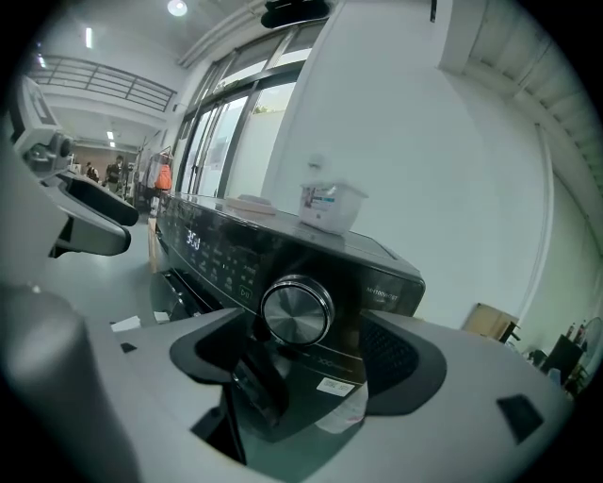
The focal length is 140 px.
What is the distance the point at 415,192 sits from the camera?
0.663 metres

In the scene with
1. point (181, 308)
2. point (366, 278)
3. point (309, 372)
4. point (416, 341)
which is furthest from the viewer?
point (181, 308)

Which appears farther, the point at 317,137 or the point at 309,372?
the point at 317,137

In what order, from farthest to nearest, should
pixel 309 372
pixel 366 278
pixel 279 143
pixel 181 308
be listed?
pixel 279 143, pixel 181 308, pixel 309 372, pixel 366 278

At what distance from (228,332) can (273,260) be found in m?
0.078

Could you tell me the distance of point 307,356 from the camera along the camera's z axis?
13.0 cm

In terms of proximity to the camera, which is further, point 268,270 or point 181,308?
point 181,308

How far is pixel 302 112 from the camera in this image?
0.892 m

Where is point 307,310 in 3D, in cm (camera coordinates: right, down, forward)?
(0.6, 5.7, 10.9)

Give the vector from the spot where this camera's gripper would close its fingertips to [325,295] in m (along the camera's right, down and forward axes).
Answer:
(0.028, -0.007, 0.006)

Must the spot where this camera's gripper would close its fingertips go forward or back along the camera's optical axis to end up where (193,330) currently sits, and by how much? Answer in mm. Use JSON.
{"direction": "back", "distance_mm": 60}

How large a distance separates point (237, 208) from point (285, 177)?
82.6cm

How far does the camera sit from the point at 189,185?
2097mm

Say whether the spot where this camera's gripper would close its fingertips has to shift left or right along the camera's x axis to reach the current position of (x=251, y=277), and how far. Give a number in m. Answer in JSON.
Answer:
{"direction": "left", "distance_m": 0.045}

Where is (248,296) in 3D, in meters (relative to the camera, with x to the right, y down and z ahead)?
(-0.058, 0.062, 0.147)

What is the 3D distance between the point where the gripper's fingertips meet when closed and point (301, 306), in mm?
10

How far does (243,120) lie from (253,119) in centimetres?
18.1

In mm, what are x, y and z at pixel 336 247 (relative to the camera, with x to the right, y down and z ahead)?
(35, 7, 134)

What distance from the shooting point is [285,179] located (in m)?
1.000

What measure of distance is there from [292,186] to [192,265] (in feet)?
2.986

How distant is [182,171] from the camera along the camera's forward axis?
226.7 cm

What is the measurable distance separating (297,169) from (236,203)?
2.618 ft

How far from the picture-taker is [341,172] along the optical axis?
2.733ft

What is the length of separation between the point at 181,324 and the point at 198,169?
113.79 inches

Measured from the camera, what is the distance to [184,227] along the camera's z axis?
0.196 meters

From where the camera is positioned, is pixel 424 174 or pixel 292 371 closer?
pixel 292 371

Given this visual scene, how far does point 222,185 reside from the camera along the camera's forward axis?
172.7 centimetres
